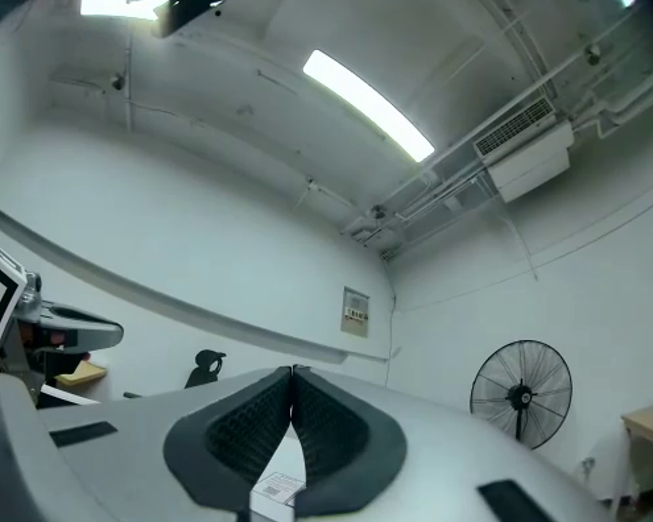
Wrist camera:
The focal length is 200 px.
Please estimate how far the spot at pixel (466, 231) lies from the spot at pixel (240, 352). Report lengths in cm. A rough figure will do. 307
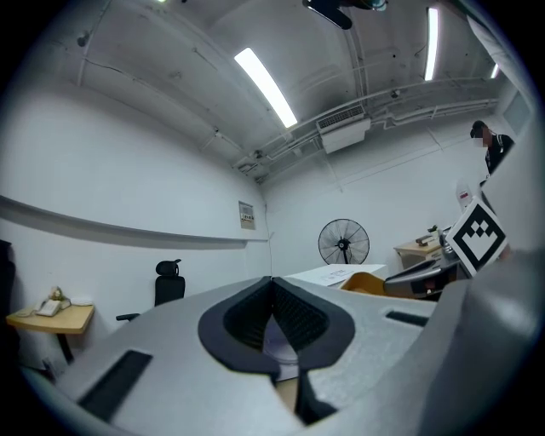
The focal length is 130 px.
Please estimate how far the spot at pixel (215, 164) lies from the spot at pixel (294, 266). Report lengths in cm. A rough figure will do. 271
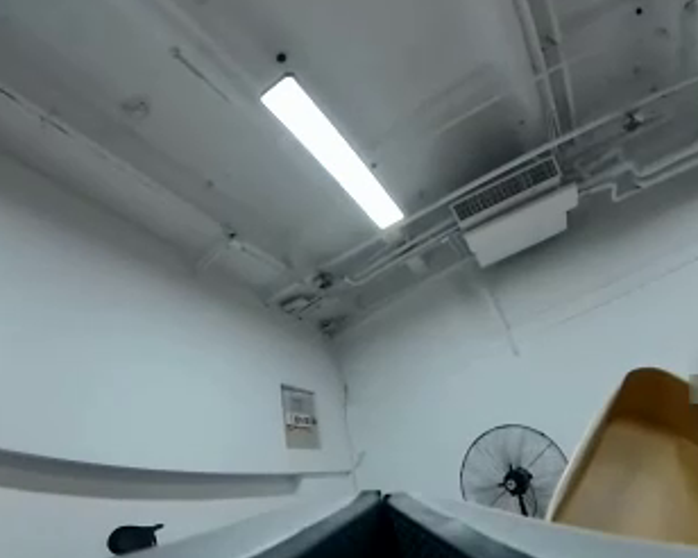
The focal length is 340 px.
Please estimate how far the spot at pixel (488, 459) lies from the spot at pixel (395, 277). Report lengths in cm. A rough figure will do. 226
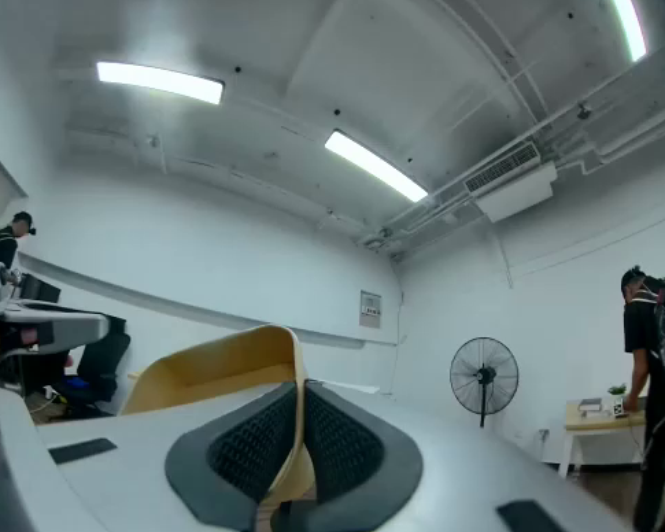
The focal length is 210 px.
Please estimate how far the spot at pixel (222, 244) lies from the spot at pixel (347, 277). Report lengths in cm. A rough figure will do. 195
